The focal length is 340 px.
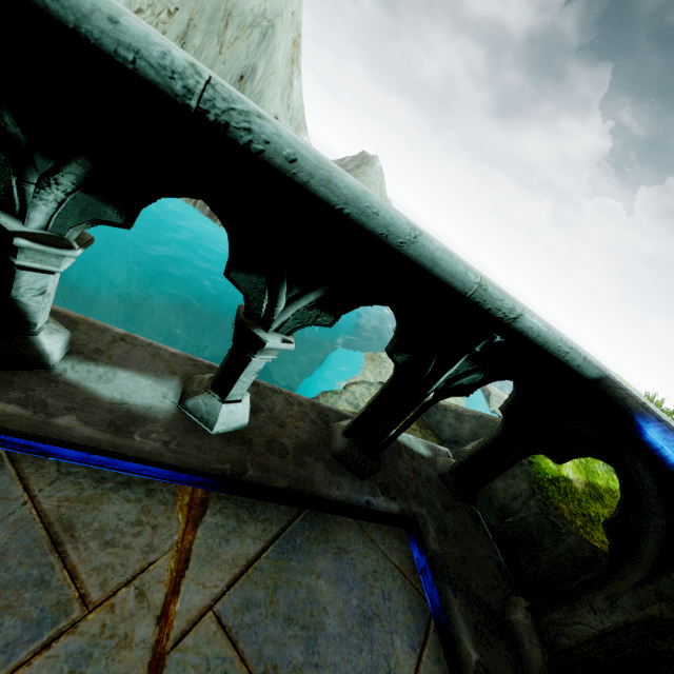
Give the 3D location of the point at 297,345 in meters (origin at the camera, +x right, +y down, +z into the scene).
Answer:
(-2.85, 0.65, 24.31)

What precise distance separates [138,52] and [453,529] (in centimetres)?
263

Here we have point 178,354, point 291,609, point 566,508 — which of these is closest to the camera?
point 291,609

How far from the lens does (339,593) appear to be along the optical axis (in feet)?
5.05

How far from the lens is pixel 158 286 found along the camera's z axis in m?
18.0

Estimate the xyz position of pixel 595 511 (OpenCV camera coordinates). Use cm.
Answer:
(177, 119, 230)

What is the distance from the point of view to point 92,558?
44.8 inches

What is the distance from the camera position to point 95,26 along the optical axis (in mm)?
791

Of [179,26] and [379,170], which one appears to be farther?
[379,170]

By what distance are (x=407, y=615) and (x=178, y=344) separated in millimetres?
20333

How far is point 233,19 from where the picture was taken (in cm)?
1705

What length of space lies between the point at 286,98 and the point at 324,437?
26365 mm

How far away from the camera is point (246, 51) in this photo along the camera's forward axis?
57.7 feet

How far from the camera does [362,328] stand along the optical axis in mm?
34281

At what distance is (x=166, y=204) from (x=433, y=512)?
21.5m

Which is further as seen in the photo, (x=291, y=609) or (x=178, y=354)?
(x=178, y=354)

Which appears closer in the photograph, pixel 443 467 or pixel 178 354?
pixel 178 354

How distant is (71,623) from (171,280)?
771 inches

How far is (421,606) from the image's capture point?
1738mm

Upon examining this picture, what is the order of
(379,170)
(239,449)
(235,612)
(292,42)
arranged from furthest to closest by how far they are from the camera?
(379,170) → (292,42) → (239,449) → (235,612)

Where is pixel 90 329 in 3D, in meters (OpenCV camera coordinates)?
(-1.23, -0.04, 1.68)

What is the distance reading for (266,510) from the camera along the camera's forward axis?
5.38ft

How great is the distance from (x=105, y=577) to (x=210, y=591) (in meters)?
0.36
